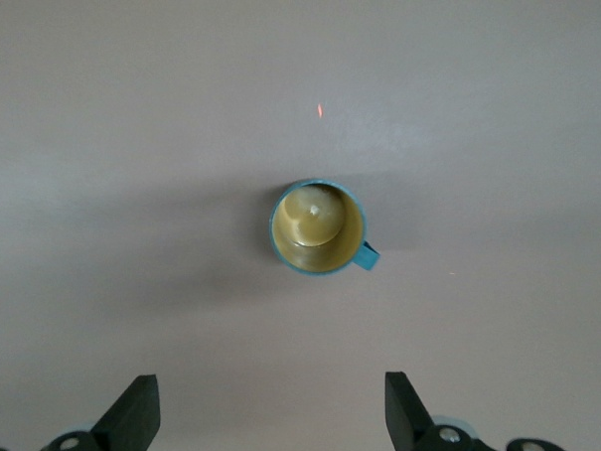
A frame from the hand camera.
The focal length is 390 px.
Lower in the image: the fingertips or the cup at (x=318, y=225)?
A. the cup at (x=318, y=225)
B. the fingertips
B. the fingertips

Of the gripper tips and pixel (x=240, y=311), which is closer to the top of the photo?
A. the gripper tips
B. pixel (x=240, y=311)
B. pixel (x=240, y=311)

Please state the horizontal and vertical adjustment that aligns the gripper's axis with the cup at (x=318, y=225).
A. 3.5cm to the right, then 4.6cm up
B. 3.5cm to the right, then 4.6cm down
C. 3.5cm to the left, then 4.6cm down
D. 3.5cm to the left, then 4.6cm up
A. 3.5cm to the right, then 4.6cm up

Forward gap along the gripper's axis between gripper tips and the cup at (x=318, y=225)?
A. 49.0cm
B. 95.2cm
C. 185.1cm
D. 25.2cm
D. 25.2cm

